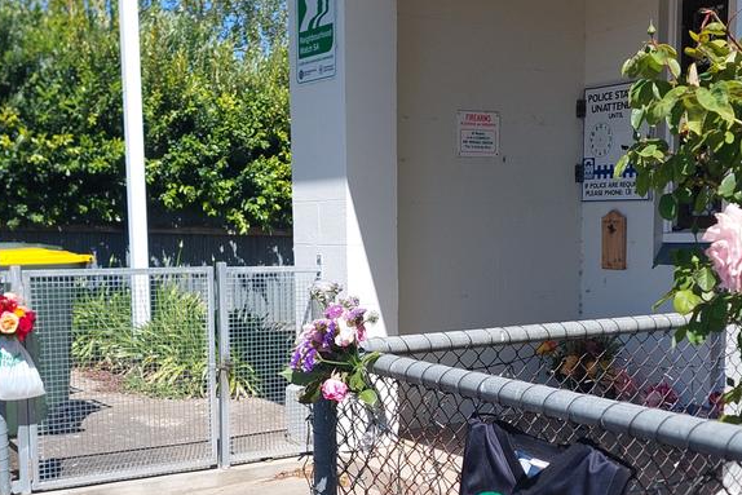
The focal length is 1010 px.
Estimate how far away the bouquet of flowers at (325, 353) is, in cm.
256.5
